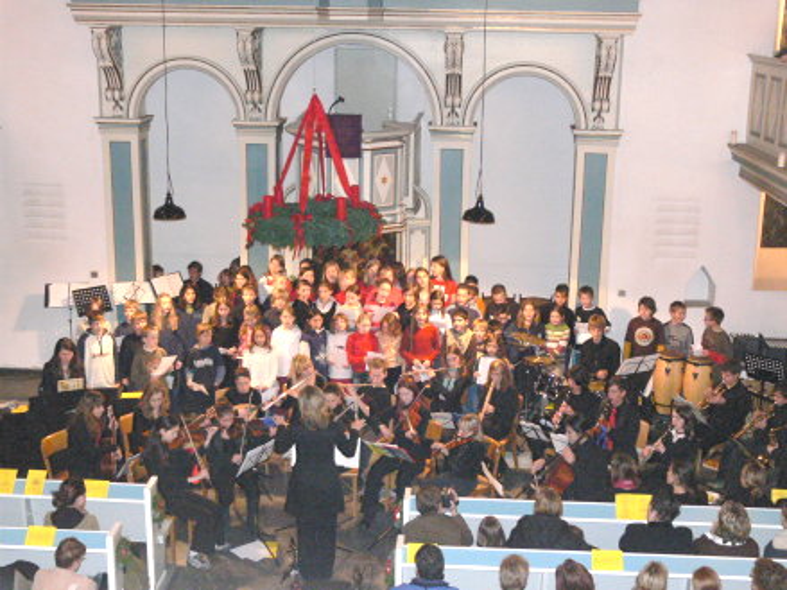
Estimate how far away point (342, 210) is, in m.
11.10
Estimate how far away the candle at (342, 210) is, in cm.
1115.1
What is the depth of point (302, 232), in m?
10.09
